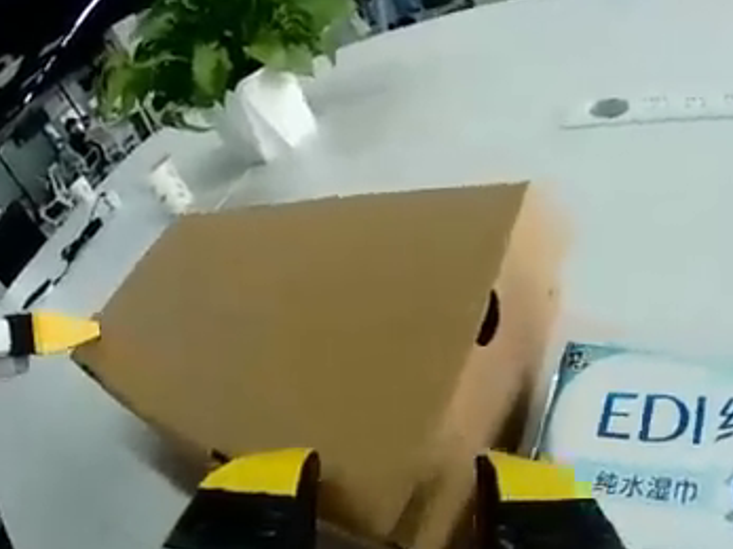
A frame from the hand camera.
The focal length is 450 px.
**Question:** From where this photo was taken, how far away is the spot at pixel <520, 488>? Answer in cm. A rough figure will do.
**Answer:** 9

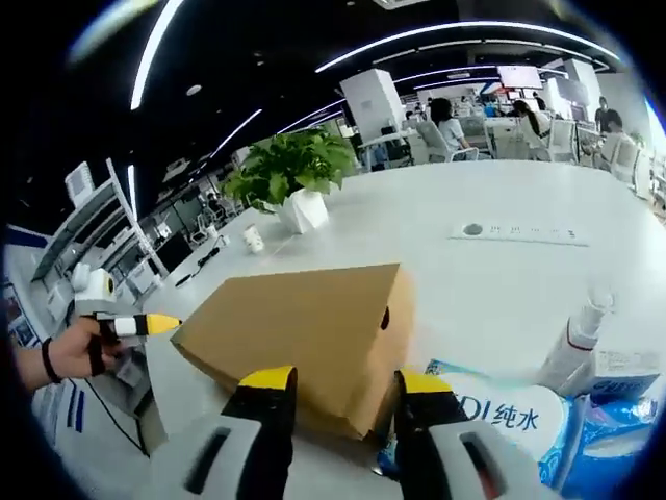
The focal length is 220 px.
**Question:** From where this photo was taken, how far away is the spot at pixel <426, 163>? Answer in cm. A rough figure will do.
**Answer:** 275

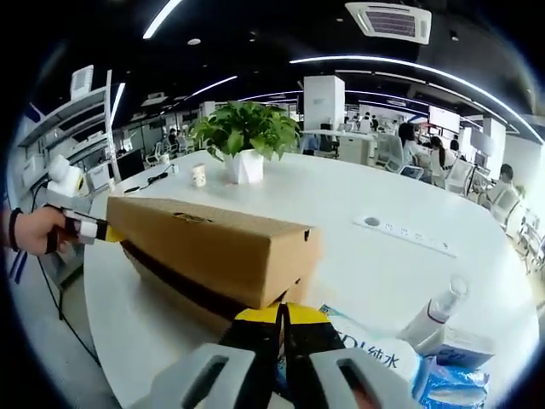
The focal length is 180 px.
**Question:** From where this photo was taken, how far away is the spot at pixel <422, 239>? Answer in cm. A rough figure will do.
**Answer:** 33

